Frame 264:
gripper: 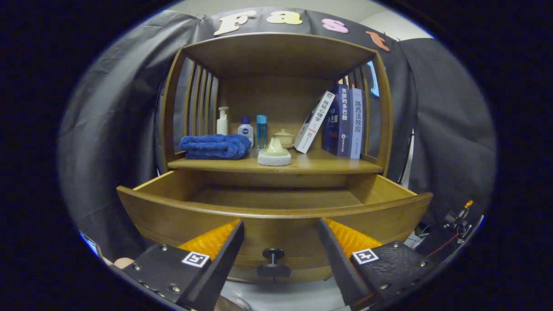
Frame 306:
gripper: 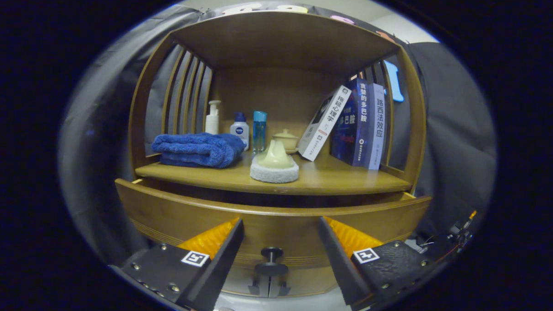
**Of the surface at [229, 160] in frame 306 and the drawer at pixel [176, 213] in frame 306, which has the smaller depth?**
the drawer at pixel [176, 213] in frame 306

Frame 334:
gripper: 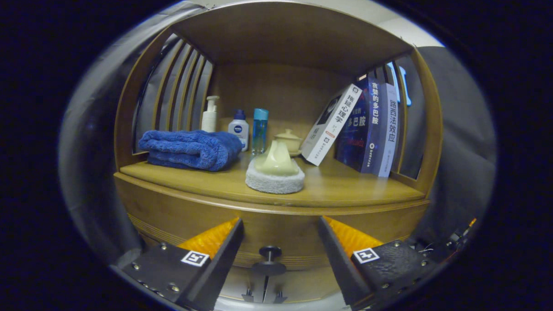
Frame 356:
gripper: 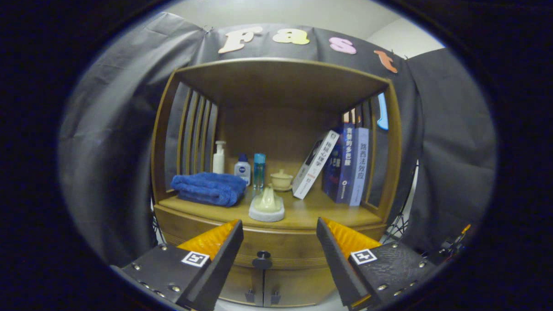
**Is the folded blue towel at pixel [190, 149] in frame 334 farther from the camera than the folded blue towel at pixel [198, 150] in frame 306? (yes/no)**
no

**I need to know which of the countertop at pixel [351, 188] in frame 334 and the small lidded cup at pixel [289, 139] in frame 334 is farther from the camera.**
the small lidded cup

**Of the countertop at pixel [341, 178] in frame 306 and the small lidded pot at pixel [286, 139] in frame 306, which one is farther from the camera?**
the small lidded pot

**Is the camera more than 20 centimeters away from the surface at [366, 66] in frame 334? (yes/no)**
yes

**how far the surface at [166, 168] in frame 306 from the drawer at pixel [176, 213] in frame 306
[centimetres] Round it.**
14 centimeters

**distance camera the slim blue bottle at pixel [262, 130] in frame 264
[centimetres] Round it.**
54 centimeters

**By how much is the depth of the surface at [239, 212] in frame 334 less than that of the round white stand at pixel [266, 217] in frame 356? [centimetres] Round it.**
13 centimeters

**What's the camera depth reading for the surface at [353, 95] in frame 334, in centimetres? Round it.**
30 centimeters

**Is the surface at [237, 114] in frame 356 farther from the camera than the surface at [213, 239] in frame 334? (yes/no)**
yes

